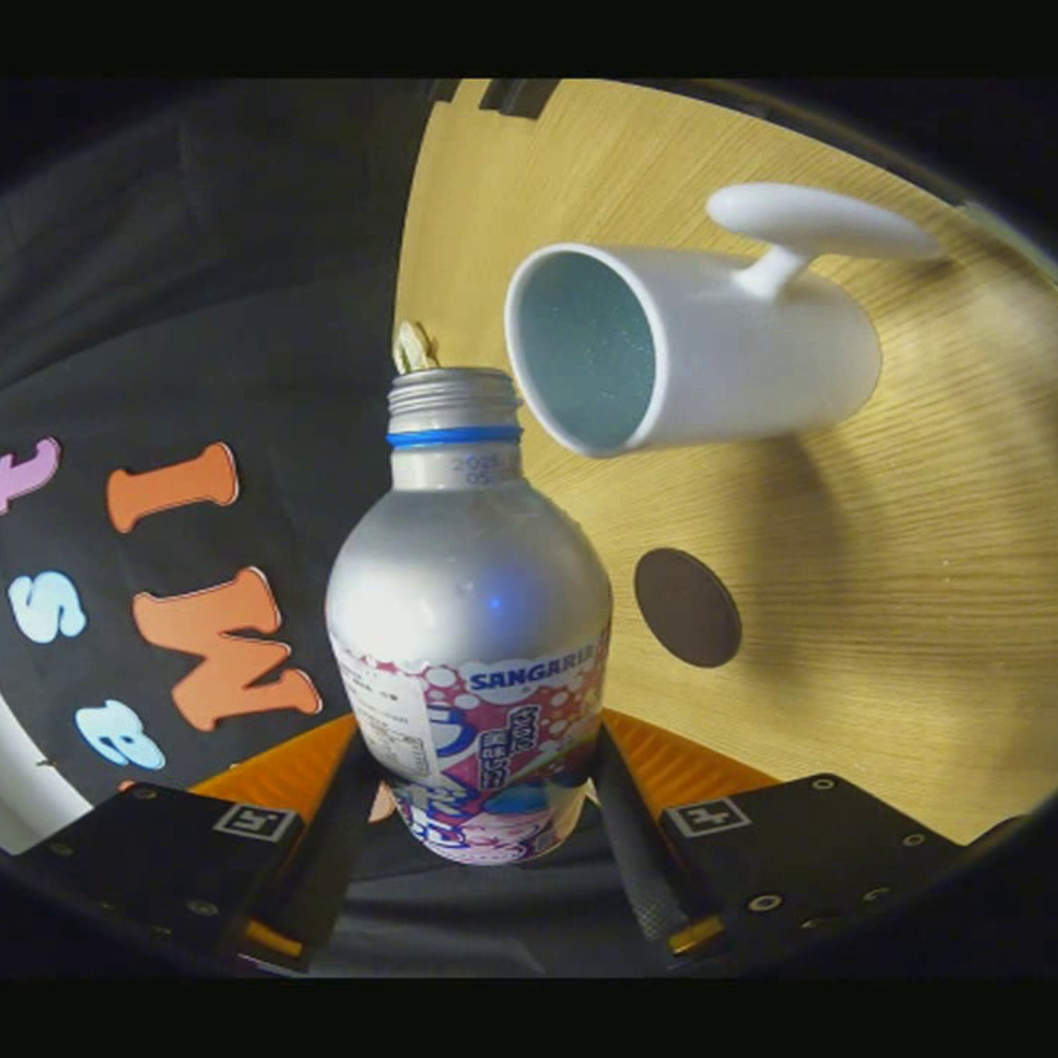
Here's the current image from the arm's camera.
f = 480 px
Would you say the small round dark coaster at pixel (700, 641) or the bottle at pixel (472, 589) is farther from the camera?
The small round dark coaster
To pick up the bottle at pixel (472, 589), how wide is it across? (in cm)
Approximately 5.9 cm
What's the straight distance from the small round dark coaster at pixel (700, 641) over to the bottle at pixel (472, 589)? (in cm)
Approximately 16.6 cm
